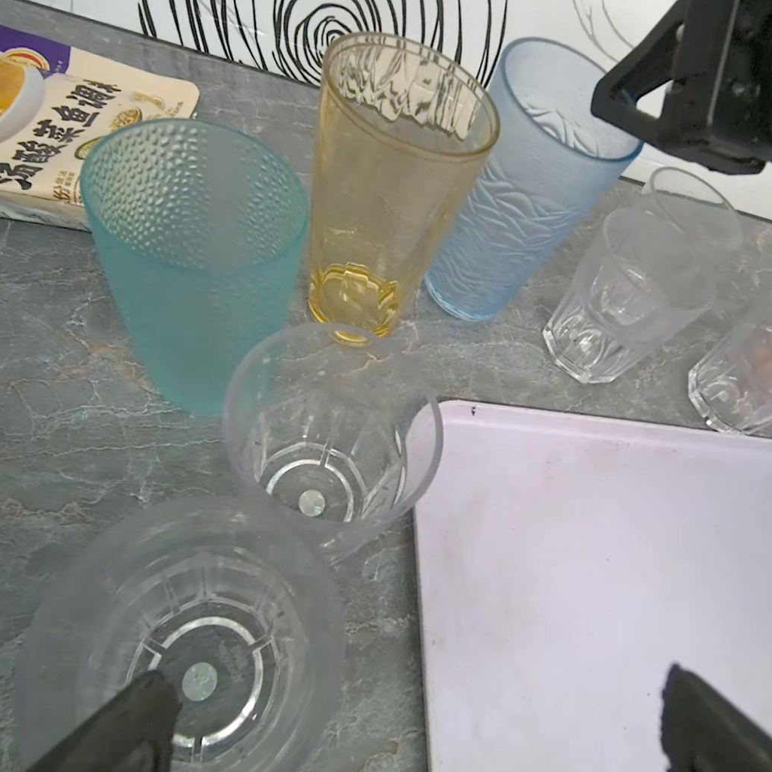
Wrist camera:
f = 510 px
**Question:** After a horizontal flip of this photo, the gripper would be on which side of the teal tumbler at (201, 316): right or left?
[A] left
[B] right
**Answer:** [A]

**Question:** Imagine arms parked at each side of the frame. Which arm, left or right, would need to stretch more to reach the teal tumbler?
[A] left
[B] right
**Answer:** [B]

